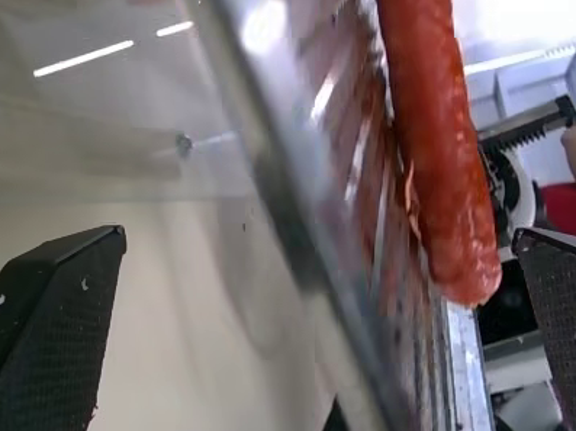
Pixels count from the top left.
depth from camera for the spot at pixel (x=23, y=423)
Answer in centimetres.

About 6.4 cm.

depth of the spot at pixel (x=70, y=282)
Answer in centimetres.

About 7.7 cm.

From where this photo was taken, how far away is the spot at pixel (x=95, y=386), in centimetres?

About 8.6 cm.

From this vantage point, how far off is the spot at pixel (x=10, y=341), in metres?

About 0.063 m.

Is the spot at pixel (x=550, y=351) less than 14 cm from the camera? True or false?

True.

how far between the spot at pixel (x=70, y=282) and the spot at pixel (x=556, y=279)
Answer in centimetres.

About 7.2 cm.

